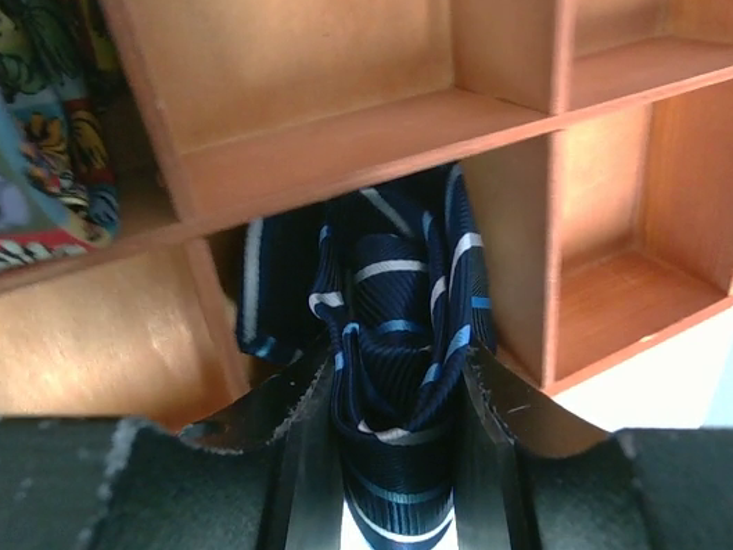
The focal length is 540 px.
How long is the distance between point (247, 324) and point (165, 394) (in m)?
0.053

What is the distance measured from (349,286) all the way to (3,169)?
8.9cm

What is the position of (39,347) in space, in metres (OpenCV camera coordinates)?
(-0.093, 0.021, 0.157)

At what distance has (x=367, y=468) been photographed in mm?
111

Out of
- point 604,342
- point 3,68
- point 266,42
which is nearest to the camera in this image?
point 3,68

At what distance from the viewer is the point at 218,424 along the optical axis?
0.264 feet

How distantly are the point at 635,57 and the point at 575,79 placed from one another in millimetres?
34

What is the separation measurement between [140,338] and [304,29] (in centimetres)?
10.3

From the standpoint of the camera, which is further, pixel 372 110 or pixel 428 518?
pixel 372 110

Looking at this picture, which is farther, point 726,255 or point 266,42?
point 726,255

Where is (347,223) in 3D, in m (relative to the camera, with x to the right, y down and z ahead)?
(-0.005, -0.013, 0.150)

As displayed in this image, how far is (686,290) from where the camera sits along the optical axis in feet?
0.713

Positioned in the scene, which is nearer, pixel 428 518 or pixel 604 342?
pixel 428 518

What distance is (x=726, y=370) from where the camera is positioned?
366mm

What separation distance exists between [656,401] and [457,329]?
28.4 centimetres

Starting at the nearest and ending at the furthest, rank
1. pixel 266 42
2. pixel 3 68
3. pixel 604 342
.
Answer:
pixel 3 68 < pixel 266 42 < pixel 604 342

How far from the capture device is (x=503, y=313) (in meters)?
0.191

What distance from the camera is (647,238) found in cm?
23.8

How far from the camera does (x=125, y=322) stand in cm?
16.5

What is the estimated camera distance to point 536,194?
0.498 feet

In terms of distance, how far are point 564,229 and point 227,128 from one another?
0.471 feet

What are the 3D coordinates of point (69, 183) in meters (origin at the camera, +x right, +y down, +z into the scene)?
(-0.056, -0.017, 0.105)

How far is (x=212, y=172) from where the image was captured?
13.3 cm
